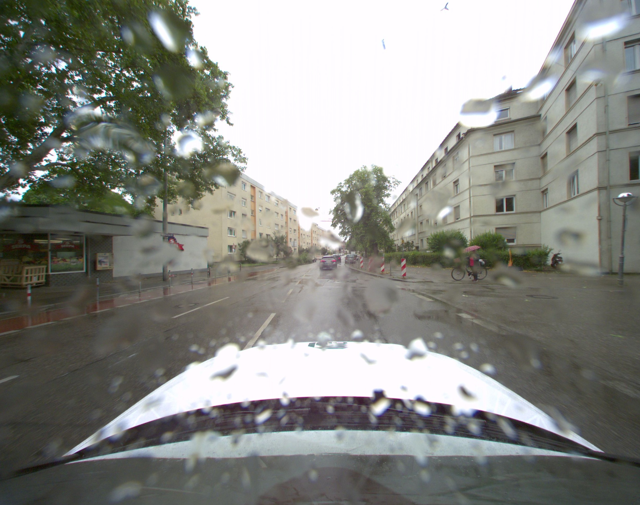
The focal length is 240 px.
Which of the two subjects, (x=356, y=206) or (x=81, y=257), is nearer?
(x=81, y=257)

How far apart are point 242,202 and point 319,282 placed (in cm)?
2544

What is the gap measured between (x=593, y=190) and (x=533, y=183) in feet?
29.4

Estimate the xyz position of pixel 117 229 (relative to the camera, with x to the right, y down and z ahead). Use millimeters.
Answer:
(-12133, -1249, 14024)

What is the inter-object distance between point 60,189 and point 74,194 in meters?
0.66

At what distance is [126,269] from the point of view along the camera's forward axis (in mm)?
16496

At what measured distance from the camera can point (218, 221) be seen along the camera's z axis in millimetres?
35581

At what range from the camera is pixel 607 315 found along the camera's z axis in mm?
5118

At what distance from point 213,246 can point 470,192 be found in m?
33.8

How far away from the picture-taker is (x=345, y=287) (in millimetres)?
22936

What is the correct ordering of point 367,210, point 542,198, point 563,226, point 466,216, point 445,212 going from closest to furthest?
point 563,226 → point 542,198 → point 466,216 → point 445,212 → point 367,210

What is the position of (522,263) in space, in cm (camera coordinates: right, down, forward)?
(1284, 78, 1555)

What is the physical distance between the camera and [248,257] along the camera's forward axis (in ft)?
130

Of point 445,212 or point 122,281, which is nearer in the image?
point 122,281

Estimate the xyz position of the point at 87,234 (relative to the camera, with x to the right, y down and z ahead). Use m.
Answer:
(-14.06, -0.95, 14.20)

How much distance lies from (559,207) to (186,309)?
82.3ft

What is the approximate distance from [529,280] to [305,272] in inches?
567

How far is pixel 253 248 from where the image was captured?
39.8 m

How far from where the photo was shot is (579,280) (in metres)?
10.8

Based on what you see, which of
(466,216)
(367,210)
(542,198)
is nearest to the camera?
(542,198)

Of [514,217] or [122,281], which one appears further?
[514,217]

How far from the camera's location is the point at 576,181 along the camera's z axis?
1637 cm

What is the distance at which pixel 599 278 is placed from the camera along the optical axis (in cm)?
1125
